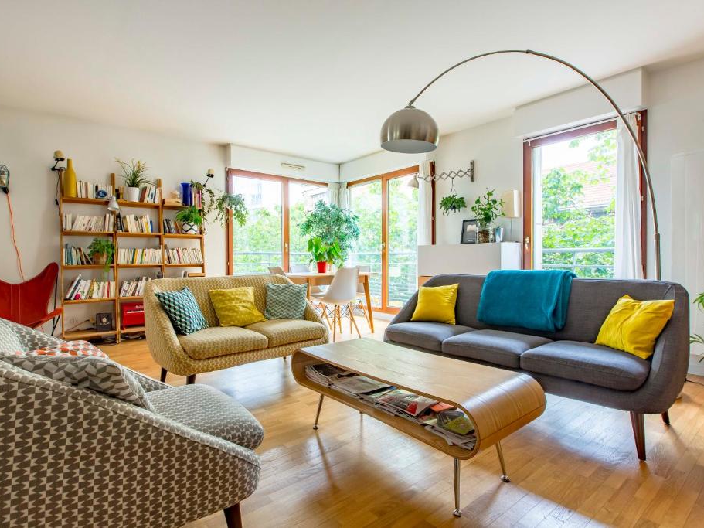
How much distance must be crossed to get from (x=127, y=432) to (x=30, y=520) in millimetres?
264

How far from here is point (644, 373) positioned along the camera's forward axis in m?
1.90

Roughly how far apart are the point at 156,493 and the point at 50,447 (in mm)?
298

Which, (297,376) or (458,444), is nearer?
(458,444)

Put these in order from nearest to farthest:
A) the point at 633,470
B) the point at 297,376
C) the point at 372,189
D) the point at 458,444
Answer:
1. the point at 458,444
2. the point at 633,470
3. the point at 297,376
4. the point at 372,189

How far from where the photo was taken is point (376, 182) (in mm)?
6495

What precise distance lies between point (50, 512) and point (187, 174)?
5.16 metres

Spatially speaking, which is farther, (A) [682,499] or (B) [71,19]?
(B) [71,19]

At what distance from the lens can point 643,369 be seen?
6.33 ft

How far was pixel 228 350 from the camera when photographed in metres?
2.67

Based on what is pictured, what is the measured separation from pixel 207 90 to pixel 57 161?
217 centimetres

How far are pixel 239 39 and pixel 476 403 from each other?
10.0 ft

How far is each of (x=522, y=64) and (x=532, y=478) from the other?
3266mm

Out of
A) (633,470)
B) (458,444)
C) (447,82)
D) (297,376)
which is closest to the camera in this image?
(458,444)

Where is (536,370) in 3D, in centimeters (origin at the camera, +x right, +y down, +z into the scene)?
(107, 62, 225)

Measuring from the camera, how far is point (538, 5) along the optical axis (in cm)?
261

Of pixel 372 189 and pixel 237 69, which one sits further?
pixel 372 189

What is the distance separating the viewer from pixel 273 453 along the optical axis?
1.97 m

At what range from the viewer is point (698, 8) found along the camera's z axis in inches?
104

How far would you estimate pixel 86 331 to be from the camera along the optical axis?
462 cm

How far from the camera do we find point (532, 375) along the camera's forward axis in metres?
2.28

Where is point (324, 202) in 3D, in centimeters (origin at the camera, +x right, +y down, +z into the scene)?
(-48, -109, 682)

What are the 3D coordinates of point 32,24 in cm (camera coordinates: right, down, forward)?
(-228, -171, 275)
